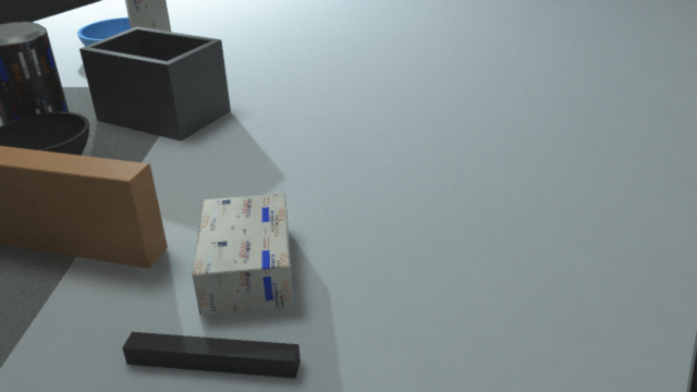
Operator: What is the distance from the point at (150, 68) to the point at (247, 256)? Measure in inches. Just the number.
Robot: 12.0
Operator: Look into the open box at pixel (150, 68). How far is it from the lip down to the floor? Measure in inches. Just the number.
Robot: 3.1
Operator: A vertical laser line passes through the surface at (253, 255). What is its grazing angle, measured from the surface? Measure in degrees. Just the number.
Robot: 90
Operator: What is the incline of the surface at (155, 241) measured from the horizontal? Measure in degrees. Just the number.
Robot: 90
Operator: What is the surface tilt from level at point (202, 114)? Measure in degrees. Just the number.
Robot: 90
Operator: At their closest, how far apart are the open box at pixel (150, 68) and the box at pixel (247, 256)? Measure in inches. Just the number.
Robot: 7.6
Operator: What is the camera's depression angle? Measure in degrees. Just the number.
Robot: 31
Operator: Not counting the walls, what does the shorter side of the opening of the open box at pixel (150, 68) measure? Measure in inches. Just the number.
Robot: 2.9
